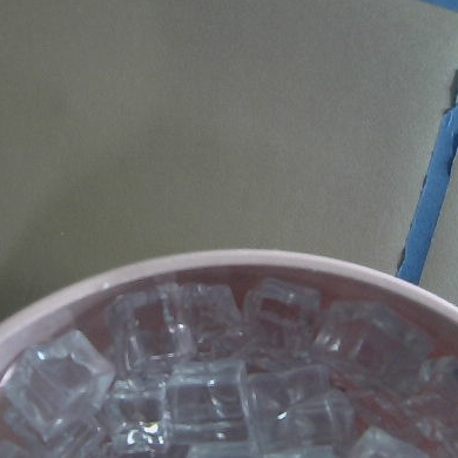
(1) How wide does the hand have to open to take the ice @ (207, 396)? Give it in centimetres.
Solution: 2.4 cm
